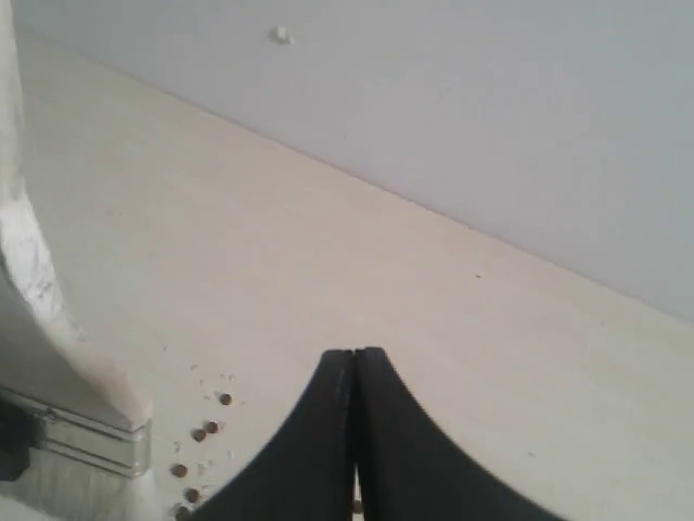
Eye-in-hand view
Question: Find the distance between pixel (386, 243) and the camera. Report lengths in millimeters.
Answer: That's 526 millimeters.

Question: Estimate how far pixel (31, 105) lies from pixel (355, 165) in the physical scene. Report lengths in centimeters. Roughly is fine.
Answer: 37 centimeters or so.

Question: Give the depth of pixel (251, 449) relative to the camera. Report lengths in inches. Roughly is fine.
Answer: About 14 inches.

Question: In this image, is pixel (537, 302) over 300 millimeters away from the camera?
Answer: Yes

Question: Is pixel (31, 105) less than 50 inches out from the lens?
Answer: Yes

